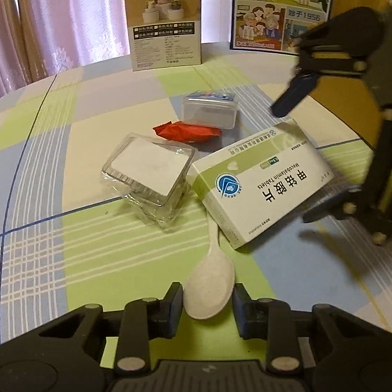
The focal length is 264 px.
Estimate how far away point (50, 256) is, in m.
0.192
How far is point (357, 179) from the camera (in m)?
0.252
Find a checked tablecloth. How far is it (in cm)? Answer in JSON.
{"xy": [37, 198], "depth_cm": 23.0}
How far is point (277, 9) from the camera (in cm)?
40.7
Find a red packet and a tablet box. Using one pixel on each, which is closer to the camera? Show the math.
Red packet: pixel (191, 133), depth ≈ 25.1 cm
Tablet box: pixel (263, 183), depth ≈ 19.6 cm
Comparison: 19.6 < 25.1
Closer to the camera: tablet box
